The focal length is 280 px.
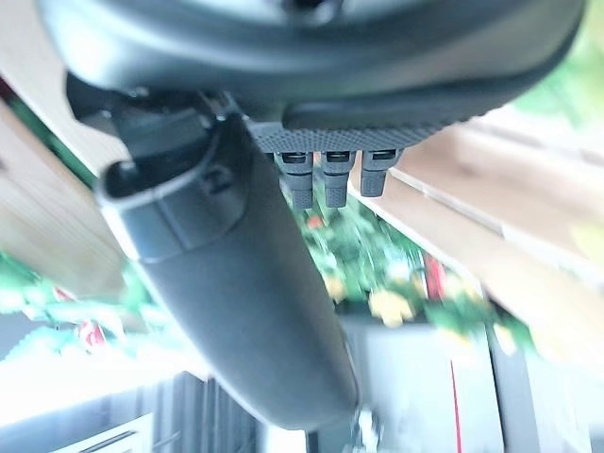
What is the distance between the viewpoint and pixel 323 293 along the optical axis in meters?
0.082

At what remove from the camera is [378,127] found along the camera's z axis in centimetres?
7.0

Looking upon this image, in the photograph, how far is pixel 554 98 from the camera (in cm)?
17.3

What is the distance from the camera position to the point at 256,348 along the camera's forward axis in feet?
0.224

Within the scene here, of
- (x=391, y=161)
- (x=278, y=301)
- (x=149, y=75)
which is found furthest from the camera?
(x=391, y=161)

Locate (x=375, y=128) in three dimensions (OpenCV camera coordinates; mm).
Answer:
(18, -26, 70)

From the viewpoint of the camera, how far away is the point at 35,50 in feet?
0.694

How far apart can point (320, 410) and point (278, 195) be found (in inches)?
2.56

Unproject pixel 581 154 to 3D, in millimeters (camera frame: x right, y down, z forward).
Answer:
(187, -54, 186)

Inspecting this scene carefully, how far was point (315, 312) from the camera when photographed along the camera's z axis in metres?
0.077

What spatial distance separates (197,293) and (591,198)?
0.260 metres

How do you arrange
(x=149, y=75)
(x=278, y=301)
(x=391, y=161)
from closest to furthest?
(x=149, y=75), (x=278, y=301), (x=391, y=161)

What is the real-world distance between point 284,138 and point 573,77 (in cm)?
18.5

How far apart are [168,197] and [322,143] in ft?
0.168

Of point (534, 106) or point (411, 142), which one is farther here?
point (534, 106)

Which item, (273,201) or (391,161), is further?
(391,161)

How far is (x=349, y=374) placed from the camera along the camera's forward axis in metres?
0.096

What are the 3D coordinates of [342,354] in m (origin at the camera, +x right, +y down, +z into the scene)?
(0.013, 0.038, 0.091)

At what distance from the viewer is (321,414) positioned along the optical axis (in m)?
0.085

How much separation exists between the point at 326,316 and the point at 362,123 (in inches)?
2.05

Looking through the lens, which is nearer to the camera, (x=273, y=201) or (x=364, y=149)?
(x=273, y=201)

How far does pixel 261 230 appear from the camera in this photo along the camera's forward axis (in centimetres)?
6.1

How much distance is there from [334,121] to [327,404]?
0.260 ft
